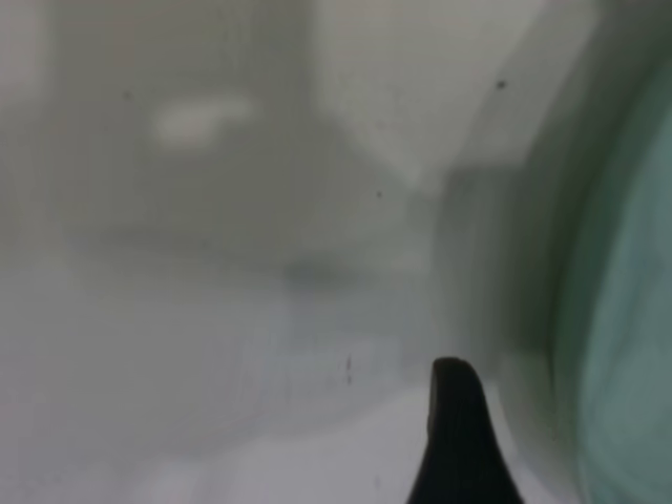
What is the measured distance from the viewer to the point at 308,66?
12.9 cm

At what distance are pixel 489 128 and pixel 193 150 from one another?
0.217ft

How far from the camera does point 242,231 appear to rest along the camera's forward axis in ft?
0.45

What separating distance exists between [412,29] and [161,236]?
2.63 inches

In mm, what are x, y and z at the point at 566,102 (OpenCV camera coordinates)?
(52, -37, 150)

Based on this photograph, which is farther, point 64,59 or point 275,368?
point 275,368

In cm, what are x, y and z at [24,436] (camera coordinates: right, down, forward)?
(-6.7, 3.7, 13.6)

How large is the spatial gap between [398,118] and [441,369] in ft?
0.18

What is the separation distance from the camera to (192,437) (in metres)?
0.15

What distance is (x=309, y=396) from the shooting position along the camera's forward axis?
0.512 feet

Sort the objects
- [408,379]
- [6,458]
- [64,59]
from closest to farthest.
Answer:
1. [64,59]
2. [6,458]
3. [408,379]

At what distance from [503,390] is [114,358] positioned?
0.329ft

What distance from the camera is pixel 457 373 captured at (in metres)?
0.12

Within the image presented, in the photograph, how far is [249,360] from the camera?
5.81 inches

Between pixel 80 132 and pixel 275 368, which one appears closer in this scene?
pixel 80 132

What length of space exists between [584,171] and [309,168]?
0.07 metres

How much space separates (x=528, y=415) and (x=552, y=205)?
2.42 inches

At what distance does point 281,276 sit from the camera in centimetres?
14.3

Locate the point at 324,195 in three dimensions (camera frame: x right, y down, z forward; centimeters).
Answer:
(-0.4, -1.4, 13.9)

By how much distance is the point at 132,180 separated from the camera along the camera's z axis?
0.13 meters

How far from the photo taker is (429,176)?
0.479ft

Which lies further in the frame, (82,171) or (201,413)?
(201,413)

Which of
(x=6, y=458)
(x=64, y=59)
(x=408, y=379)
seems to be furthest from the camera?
(x=408, y=379)
